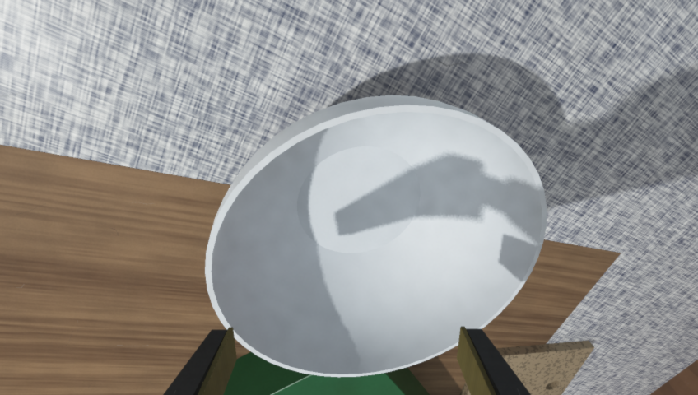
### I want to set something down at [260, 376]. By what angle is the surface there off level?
Approximately 90 deg.

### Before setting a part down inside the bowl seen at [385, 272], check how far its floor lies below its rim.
Approximately 6 cm.

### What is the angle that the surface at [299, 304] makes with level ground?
Approximately 51 deg.

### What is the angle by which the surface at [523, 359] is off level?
Approximately 1 deg.

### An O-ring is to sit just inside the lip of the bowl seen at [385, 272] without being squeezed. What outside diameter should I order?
Approximately 15 cm.

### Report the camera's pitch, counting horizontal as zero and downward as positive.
Approximately 57 deg.

